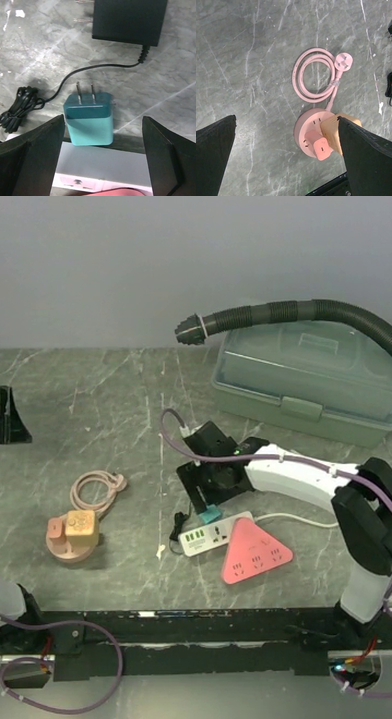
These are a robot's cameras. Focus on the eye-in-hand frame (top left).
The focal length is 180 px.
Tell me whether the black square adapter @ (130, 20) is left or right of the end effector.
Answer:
Right, that's it.
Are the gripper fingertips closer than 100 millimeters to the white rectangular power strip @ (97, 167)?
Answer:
Yep.
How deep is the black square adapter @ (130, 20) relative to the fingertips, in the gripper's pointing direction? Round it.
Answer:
I'd say 3 centimeters.
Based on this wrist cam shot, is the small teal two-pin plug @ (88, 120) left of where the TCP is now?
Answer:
Yep.
